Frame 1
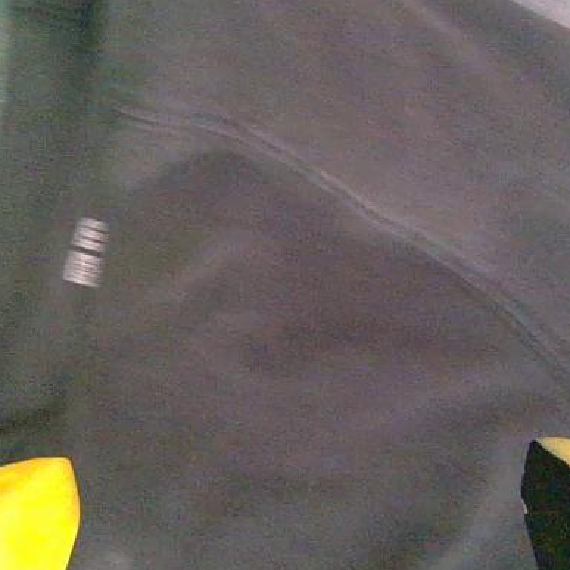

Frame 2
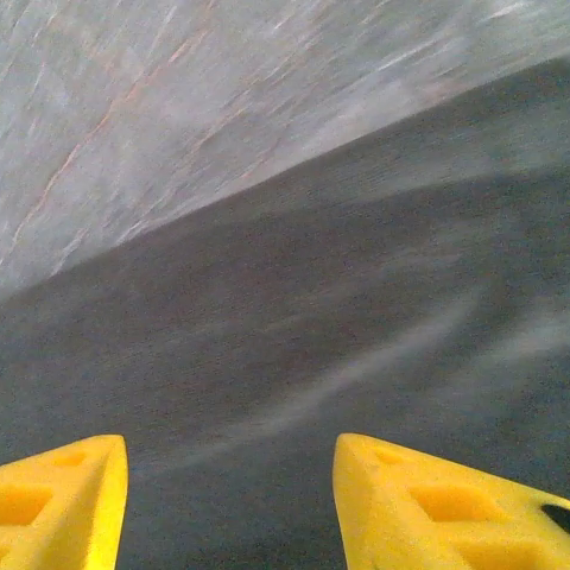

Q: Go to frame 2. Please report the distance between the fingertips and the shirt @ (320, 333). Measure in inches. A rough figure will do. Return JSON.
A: {"value_in": 2}
